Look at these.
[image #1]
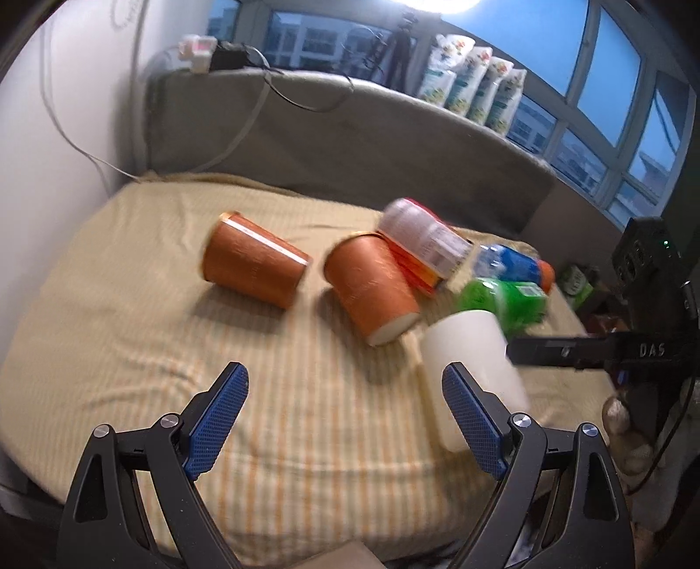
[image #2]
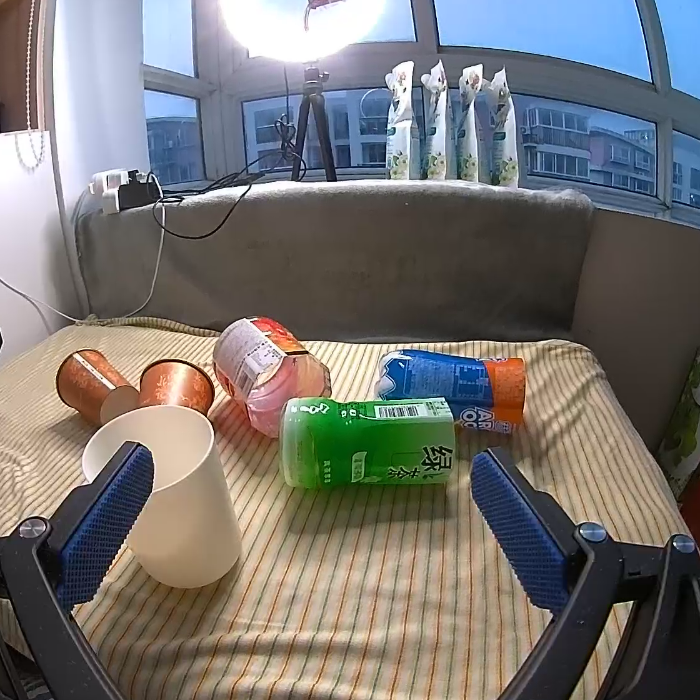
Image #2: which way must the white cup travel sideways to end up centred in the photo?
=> Right
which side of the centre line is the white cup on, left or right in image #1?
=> Right
